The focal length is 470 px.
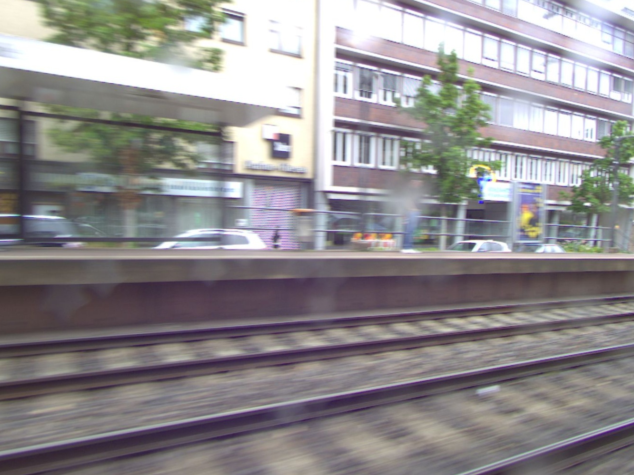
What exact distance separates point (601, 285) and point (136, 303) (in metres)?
13.5

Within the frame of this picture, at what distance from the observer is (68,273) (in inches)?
251

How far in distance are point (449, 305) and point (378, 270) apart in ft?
5.30

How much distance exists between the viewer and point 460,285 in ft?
36.9

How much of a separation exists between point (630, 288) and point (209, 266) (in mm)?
13234

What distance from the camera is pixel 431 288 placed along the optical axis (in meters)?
10.8

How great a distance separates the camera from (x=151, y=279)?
756 centimetres

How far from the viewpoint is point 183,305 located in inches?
310

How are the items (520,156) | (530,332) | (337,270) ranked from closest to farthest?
(530,332)
(337,270)
(520,156)

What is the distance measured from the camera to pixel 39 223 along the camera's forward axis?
8.12 metres

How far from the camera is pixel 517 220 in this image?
14.6 metres

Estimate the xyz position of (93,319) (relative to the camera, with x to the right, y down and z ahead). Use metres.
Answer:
(-3.39, 1.20, 7.07)

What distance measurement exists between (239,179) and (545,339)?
1608 centimetres

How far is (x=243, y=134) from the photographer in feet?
68.5

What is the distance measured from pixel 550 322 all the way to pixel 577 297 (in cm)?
373

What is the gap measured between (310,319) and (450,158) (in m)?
14.6

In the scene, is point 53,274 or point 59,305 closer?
point 53,274

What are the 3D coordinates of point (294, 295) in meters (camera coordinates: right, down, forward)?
(-0.43, 1.05, 8.90)

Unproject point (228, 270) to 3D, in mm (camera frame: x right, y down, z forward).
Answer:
(-1440, 516, 7569)

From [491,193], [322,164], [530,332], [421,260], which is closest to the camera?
[530,332]

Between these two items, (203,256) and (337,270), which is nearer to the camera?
(203,256)

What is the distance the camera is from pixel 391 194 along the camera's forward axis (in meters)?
24.1
